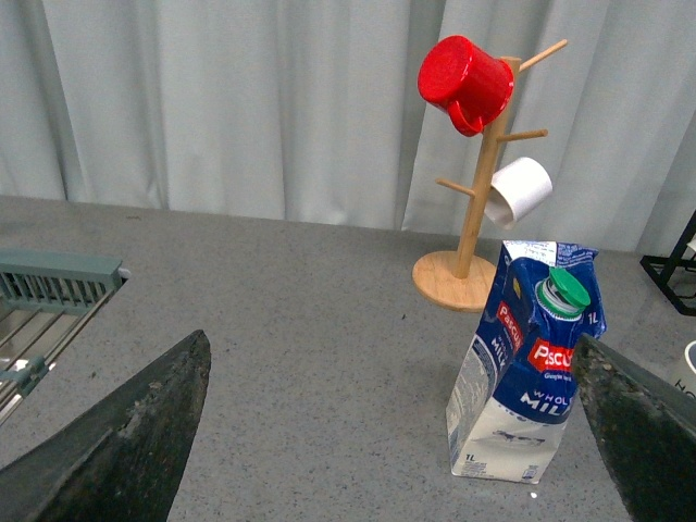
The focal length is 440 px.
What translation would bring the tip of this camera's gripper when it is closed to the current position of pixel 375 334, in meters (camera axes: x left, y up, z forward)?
(-0.023, -0.060, 0.410)

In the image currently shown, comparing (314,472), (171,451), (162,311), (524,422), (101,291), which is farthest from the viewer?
(101,291)

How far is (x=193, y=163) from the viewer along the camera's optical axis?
698 mm

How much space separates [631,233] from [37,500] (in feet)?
2.70

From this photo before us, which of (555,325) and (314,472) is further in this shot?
(314,472)

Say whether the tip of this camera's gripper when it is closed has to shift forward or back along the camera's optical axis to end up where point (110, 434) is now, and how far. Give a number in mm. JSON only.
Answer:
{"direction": "back", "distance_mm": 36}

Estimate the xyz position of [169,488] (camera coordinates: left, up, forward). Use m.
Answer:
(0.034, -0.042, 0.082)

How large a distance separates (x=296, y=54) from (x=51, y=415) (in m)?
0.52

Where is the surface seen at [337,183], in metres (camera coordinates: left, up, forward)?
(0.015, 0.134, 0.694)

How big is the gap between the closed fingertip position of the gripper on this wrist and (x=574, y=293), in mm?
209

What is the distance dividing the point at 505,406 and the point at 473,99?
0.940 ft

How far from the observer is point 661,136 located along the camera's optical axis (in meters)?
0.61

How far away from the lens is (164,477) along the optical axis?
0.262 ft

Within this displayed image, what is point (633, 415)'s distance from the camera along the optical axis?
0.08 m

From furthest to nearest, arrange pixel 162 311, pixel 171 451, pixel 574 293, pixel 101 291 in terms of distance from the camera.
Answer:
pixel 101 291 > pixel 162 311 > pixel 574 293 > pixel 171 451

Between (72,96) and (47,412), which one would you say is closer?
(47,412)

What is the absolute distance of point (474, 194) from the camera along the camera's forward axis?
524 mm

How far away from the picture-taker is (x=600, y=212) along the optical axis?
0.68 m

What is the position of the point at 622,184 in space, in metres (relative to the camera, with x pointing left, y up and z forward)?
(-0.417, 0.126, 0.652)

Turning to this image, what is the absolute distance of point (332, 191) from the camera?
704 millimetres

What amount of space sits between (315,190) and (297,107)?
133 mm

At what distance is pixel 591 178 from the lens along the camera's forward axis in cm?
65.5

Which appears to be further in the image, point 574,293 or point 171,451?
point 574,293

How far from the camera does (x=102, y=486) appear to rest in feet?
0.21

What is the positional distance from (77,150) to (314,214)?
0.39 meters

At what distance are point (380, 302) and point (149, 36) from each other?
0.49 meters

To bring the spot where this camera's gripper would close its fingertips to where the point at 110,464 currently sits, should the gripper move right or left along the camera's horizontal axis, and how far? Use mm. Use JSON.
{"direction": "left", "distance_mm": 45}
